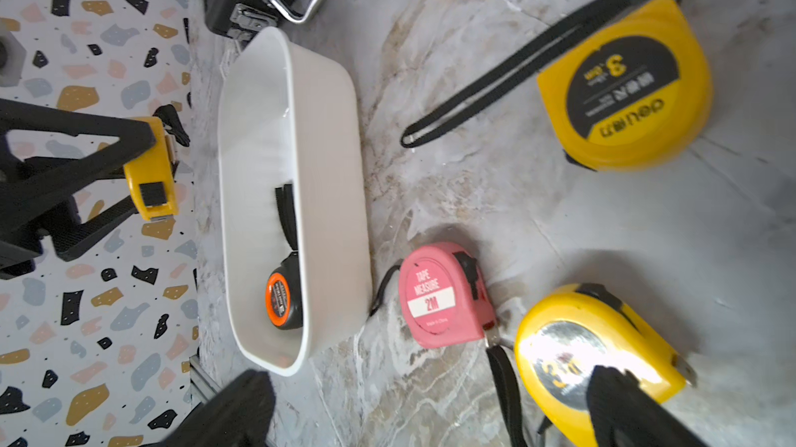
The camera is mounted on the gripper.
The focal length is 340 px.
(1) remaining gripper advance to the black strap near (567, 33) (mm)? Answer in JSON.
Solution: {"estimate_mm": 120}
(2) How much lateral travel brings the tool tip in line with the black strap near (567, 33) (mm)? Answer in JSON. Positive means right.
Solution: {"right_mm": 65}
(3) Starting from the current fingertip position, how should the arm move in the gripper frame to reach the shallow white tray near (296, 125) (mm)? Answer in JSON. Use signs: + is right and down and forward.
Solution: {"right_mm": -94, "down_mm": -23, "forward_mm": 163}
